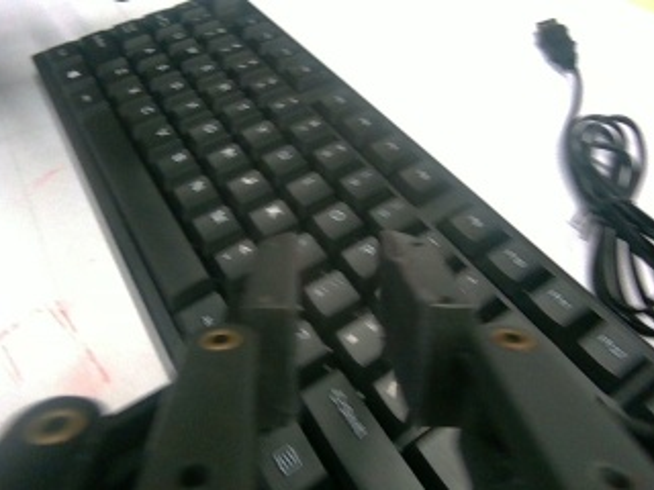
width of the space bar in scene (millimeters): 15
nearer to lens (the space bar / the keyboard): space bar
